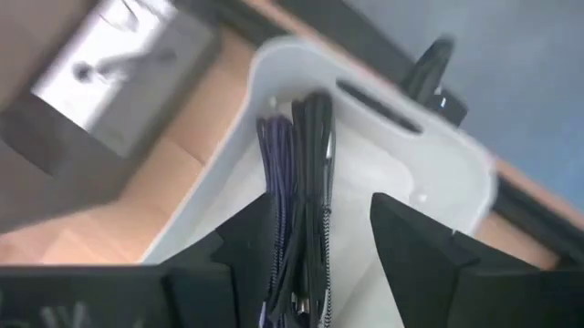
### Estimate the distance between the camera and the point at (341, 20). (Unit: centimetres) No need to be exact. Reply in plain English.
About 24 cm from the camera.

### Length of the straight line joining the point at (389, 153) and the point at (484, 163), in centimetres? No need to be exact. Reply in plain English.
roughly 8 cm

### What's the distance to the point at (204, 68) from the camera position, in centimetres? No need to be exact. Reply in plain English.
About 23 cm from the camera.

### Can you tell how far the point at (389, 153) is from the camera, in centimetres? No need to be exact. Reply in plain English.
Close to 22 cm.

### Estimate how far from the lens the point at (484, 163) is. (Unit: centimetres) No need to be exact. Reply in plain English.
Maybe 14 cm.

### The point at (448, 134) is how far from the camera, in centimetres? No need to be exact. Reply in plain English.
Estimated at 15 cm.

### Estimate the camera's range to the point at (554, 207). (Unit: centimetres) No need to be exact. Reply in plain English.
About 21 cm.

